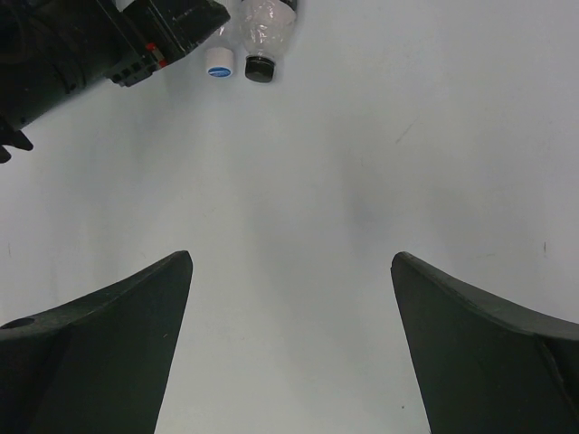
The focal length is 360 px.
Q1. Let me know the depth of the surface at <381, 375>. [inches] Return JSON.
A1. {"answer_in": 13.3}

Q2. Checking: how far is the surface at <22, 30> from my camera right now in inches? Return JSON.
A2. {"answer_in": 9.2}

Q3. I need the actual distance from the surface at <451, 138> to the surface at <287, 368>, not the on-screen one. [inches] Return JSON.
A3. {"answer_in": 11.1}

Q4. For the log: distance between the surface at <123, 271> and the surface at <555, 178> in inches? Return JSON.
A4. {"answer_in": 19.1}

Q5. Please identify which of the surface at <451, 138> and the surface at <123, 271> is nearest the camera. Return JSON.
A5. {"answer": "surface at <451, 138>"}

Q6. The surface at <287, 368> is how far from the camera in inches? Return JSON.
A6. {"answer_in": 14.7}

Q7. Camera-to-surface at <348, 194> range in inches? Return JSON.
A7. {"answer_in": 14.0}

